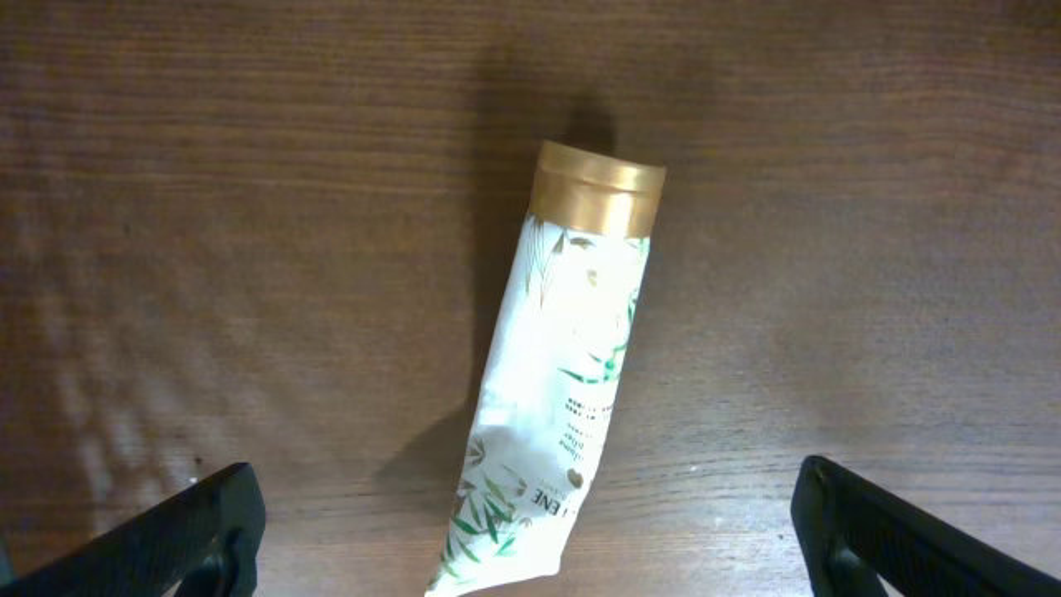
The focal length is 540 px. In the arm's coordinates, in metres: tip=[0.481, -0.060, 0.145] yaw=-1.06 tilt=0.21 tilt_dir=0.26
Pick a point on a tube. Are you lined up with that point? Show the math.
Tube: at (566, 320)
Going straight down, the gripper lands at: (513, 307)
Offset right in the picture: about 0.020 m
Offset up in the picture: about -0.001 m
Picture right, in the arm's axes = (cos(yaw), sin(yaw)) = (cos(-1.06), sin(-1.06)) = (0.489, -0.872)
Picture up, in the arm's axes = (-sin(yaw), cos(yaw)) = (0.872, 0.489)
Move = offset right * picture right + offset up * picture up = 0.020 * (0.489, -0.872) + (-0.001) * (0.872, 0.489) = (0.009, -0.018) m
New position = tip + move = (0.481, -0.060) + (0.009, -0.018) = (0.490, -0.078) m
Length of the move = sqrt(0.009^2 + (-0.018)^2) = 0.02012 m
Lined up (within 0.02 m)? 0.02012 >= 0.02, so no
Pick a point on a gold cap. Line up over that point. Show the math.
Gold cap: at (594, 196)
Going straight down, the gripper lands at: (513, 307)
Offset right in the picture: about 0.028 m
Offset up in the picture: about 0.045 m
Picture right, in the arm's axes = (cos(yaw), sin(yaw)) = (cos(-1.06), sin(-1.06)) = (0.489, -0.872)
Picture up, in the arm's axes = (-sin(yaw), cos(yaw)) = (0.872, 0.489)
Move = offset right * picture right + offset up * picture up = 0.028 * (0.489, -0.872) + 0.045 * (0.872, 0.489) = (0.053, -0.002) m
New position = tip + move = (0.481, -0.060) + (0.053, -0.002) = (0.534, -0.062) m
Length of the move = sqrt(0.053^2 + (-0.002)^2) = 0.053 m
Already lined up (within 0.02 m)? 0.053 >= 0.02, so no
